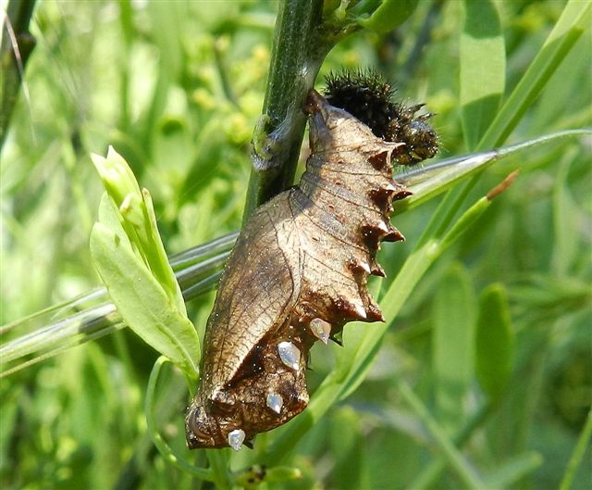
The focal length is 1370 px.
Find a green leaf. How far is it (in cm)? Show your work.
Location: (141, 267)
Opposite edges: (98, 156), (189, 378)
Size in the image = √((189 − 98)² + (378 − 156)²) = 240 px
Physical size ≈ 1.7 cm
Depth = focal length × physical size / size in the image = 1370 × 1.7 / 240 = 9.7 cm
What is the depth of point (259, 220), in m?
0.105
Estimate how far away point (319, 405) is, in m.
0.114
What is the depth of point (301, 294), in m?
0.105
